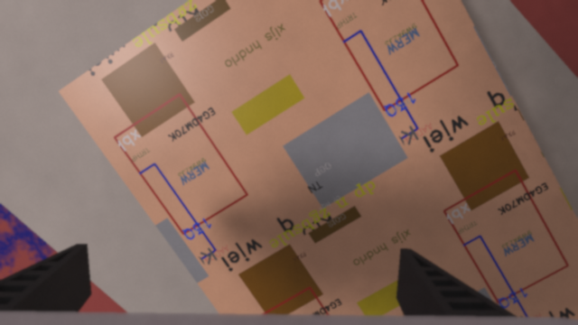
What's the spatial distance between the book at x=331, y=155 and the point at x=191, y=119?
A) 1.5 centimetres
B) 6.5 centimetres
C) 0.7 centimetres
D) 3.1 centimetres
B
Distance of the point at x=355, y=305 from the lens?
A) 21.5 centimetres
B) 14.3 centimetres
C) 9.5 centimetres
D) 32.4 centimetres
A
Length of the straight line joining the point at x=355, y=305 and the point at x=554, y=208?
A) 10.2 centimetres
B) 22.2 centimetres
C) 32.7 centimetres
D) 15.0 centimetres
A
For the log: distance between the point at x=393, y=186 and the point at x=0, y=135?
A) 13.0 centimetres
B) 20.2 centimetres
B
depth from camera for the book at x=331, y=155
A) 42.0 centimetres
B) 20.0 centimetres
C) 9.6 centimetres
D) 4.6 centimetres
B
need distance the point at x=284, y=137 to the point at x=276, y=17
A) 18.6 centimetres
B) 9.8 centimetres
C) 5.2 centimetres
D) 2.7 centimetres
C
